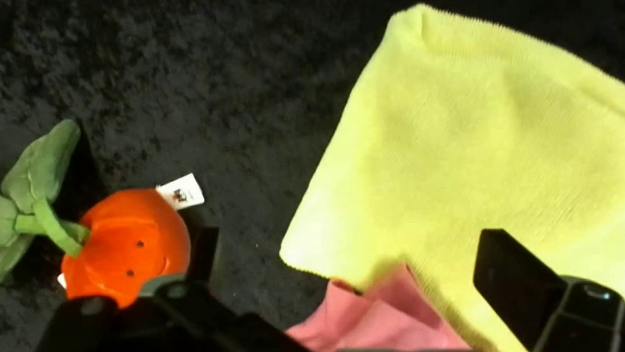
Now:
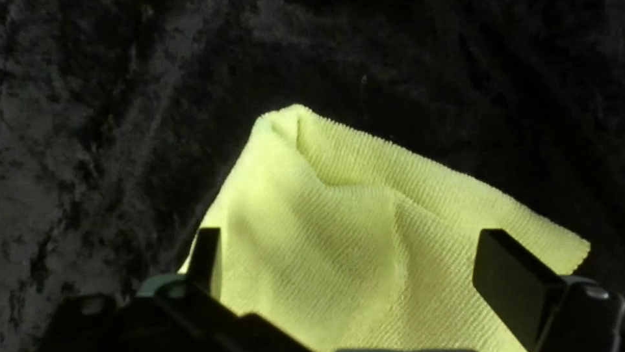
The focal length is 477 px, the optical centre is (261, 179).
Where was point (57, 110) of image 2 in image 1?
[255, 10]
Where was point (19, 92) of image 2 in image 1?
[225, 0]
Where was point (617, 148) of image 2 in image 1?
out of view
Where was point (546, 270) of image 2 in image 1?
on the gripper
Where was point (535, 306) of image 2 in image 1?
on the gripper
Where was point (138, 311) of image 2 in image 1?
on the gripper
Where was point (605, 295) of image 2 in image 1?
on the gripper
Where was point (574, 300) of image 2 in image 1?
on the gripper
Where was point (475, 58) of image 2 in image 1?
out of view
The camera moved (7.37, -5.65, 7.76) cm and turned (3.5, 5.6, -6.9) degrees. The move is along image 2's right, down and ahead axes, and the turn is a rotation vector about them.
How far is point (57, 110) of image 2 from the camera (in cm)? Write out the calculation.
Same point in image 1: (255, 10)
Lens distortion: small
Without the rotation = (255, 10) rotated by (-3.5, -5.6, 6.9) degrees = (227, 39)
Parallax in x = 227 − 57 = 170 px
Pixels from centre = 227 − 261 = -34 px
Depth = (focal length × move right − pixels from centre × move ahead) / parallax = (477 × 7.37 − (-34) × 7.76) / 170 = (3515.49 − (-263.84)) / 170 = 3779.33 / 170 = 22.2 cm
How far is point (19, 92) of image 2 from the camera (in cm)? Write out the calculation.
Same point in image 1: (225, 0)
Lens distortion: small
Without the rotation = (225, 0) rotated by (-3.5, -5.6, 6.9) degrees = (199, 25)
Parallax in x = 199 − 19 = 180 px
Pixels from centre = 199 − 261 = -62 px
Depth = (focal length × move right − pixels from centre × move ahead) / parallax = (477 × 7.37 − (-62) × 7.76) / 180 = (3515.49 − (-481.12)) / 180 = 3996.61 / 180 = 22.2 cm
